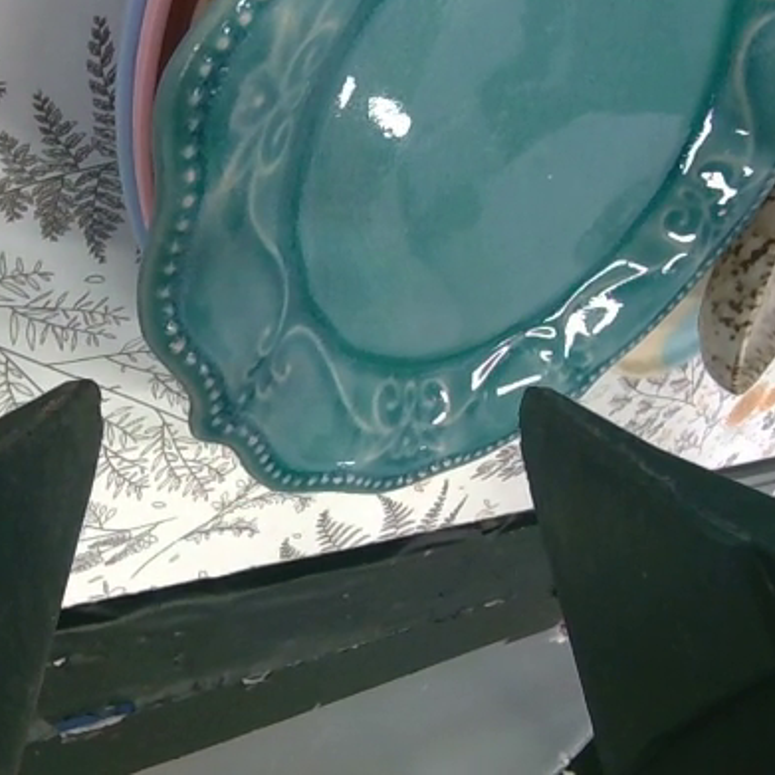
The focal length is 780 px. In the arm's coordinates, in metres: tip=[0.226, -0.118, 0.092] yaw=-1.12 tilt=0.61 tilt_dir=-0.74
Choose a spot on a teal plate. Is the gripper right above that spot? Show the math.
Teal plate: at (504, 70)
Where the gripper would land: (256, 342)
Gap right in the picture ≈ 0.067 m
Gap up in the picture ≈ 0.043 m
Picture right, in the arm's axes = (cos(yaw), sin(yaw)) = (cos(-1.12), sin(-1.12)) = (0.436, -0.900)
Picture up, in the arm's axes = (-sin(yaw), cos(yaw)) = (0.900, 0.436)
Move = gap right × picture right + gap up × picture up = 0.067 × (0.436, -0.900) + 0.043 × (0.900, 0.436) = (0.068, -0.042) m
Target = tip + move = (0.226, -0.118) + (0.068, -0.042) = (0.294, -0.160) m
Distance to move = √(0.068² + (-0.042)²) = 0.080 m
Lined up (within 0.02 m)? 0.080 ≥ 0.02, so no
